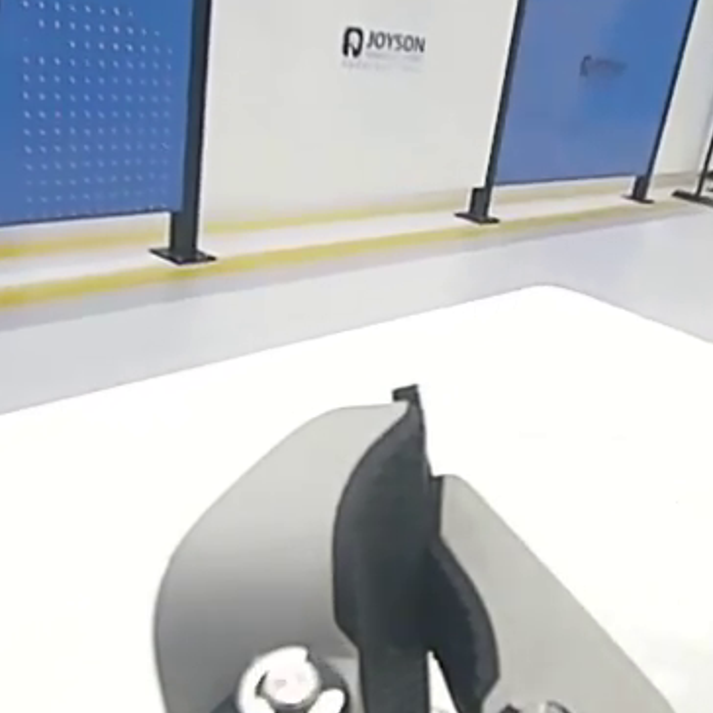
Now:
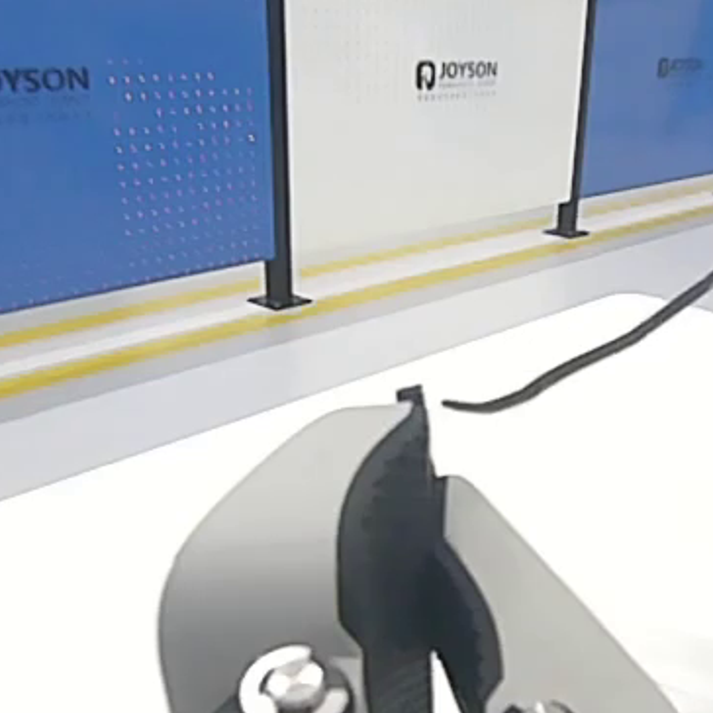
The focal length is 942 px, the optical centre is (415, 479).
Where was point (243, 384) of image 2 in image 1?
[140, 339]
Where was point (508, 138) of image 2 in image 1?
[429, 115]
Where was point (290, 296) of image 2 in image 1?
[194, 251]
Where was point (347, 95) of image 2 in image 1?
[270, 51]
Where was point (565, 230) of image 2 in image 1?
[477, 215]
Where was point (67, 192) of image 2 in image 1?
out of view
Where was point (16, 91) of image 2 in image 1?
out of view
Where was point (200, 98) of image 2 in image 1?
[120, 36]
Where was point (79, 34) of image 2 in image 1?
out of view
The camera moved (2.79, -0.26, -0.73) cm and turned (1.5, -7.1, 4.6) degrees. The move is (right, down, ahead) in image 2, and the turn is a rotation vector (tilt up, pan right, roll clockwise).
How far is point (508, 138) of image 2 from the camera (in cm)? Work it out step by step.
In image 1: (429, 115)
Lens distortion: small
With the camera's turn undone = (429, 115) rotated by (-1.5, 7.1, -4.6) degrees = (517, 136)
Shift in x = 517 - 508 = 9 px, too small to triangulate
Depth ≈ 312.1 cm
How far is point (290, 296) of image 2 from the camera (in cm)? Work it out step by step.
In image 1: (194, 251)
Lens distortion: small
With the camera's turn undone = (194, 251) rotated by (-1.5, 7.1, -4.6) degrees = (299, 295)
Shift in x = 299 - 290 = 9 px, too small to triangulate
Depth ≈ 269.1 cm
